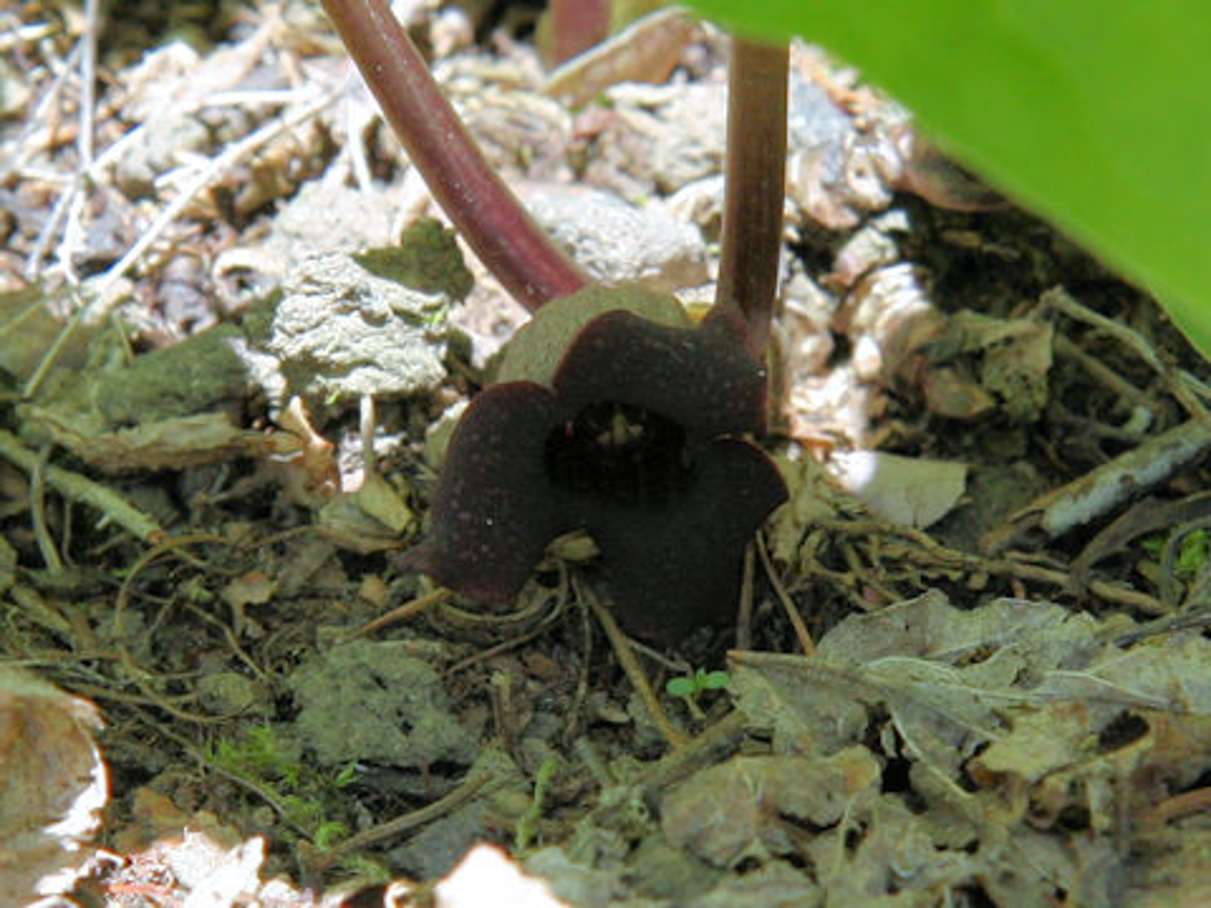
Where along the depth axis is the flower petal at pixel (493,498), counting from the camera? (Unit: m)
I'd say 0.146 meters.
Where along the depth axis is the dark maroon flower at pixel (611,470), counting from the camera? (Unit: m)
I'd say 0.153 meters.
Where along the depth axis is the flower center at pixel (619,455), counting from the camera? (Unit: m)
I'd say 0.153 meters.
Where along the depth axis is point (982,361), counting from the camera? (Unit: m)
I'd say 0.176 meters.
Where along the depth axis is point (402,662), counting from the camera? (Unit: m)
I'd say 0.151 meters.
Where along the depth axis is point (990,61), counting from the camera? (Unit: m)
I'd say 0.099 meters.
